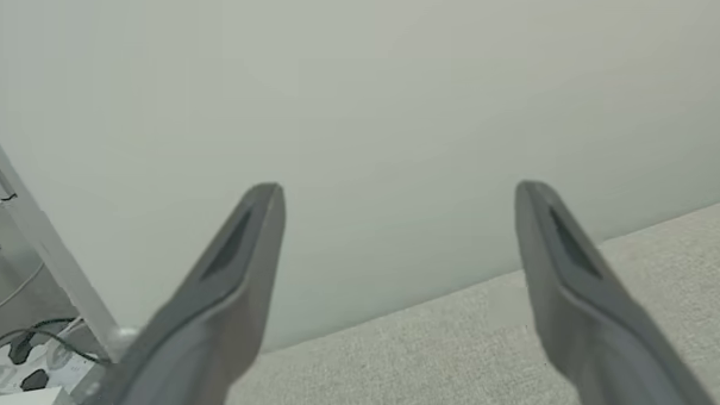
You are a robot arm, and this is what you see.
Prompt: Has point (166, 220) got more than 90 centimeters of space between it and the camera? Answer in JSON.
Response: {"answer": false}

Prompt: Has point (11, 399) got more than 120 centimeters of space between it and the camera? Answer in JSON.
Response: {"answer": false}

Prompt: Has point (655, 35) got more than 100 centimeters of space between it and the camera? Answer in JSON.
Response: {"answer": false}

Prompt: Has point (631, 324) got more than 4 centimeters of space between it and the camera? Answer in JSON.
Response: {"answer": true}

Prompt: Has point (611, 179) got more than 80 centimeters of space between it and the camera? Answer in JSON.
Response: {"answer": false}

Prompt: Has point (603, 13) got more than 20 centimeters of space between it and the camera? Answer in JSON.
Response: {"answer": true}

